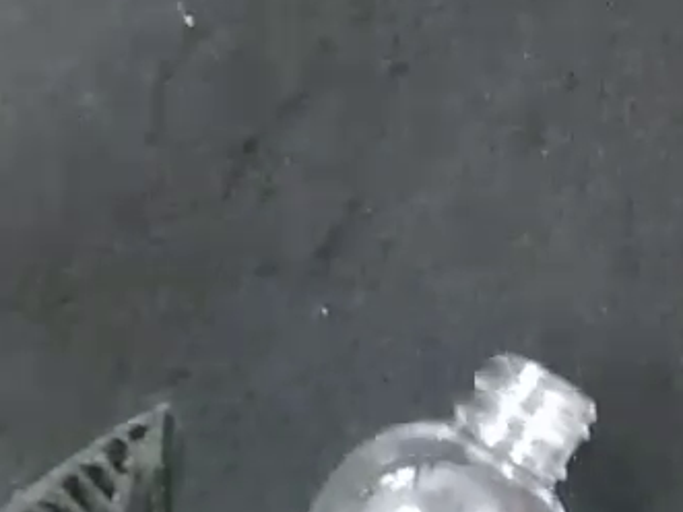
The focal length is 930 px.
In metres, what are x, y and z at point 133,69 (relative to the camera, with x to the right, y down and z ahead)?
(-0.045, -0.041, 0.203)

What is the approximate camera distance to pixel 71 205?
0.199 m

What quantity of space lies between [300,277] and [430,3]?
0.198ft

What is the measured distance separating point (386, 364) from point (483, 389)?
2.0 centimetres

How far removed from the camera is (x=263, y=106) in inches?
7.67

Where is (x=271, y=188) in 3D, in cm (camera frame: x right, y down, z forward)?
(-1.4, -1.4, 19.0)

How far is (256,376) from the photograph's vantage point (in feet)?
0.595

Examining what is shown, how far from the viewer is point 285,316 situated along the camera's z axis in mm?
183

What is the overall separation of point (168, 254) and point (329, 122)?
4.2cm

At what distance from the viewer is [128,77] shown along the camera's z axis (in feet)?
0.666

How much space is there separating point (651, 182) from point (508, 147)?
0.085 feet

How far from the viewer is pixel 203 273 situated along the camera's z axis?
7.44 inches

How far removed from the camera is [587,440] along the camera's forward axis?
16.6 centimetres

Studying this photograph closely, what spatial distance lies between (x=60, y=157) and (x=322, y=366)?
7.5 centimetres

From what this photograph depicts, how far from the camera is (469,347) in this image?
0.571 feet

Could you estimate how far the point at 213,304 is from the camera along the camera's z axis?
187mm

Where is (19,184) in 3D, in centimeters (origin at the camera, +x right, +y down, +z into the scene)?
(-7.1, -1.6, 20.2)

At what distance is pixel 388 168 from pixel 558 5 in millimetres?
44
